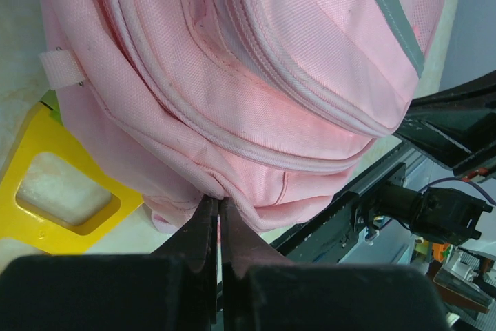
- Align with the green strip at [395, 20]: left or right? Reply in plain English.
- Right.
- How far is the bag at [231, 98] from the end of the gripper fingers? (in mm) Reply in plain English.
- I estimate 53 mm.
- In the direction the gripper is pointing, how far off is the green strip at [395, 20]? (in mm) Reply in plain English.
- About 79 mm along the axis.
